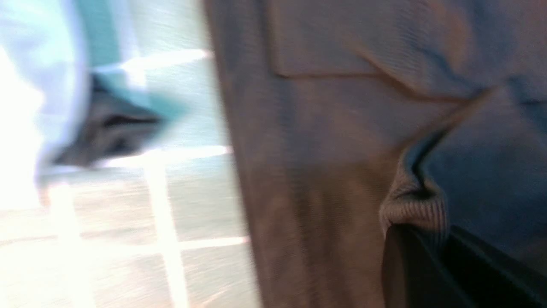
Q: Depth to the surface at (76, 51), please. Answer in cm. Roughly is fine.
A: 14
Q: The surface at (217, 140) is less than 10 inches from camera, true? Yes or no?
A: yes
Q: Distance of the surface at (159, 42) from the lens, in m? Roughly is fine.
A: 0.16
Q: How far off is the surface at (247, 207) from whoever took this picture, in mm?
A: 161
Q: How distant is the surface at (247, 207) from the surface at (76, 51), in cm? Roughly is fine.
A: 9
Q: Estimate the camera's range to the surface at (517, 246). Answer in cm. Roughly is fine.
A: 14
